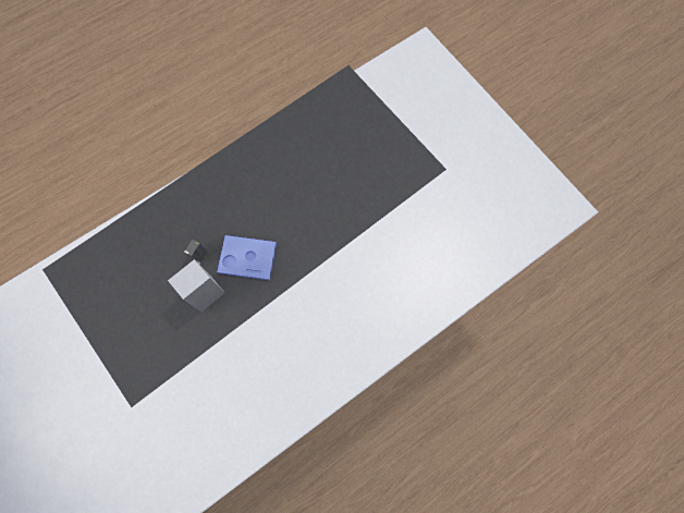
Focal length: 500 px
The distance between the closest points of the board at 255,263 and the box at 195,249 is 0.027 metres.
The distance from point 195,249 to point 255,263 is 0.104 metres.
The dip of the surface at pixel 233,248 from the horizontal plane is 1°.
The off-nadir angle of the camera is 17°.
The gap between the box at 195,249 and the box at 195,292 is 0.031 metres.
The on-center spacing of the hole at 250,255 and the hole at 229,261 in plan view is 0.039 metres.
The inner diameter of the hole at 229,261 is 0.025 metres.
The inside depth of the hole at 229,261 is 0.008 metres.
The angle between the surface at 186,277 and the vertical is 90°.
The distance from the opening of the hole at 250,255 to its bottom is 0.008 metres.
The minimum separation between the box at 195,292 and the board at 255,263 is 0.013 metres.
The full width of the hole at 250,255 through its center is 0.020 metres.
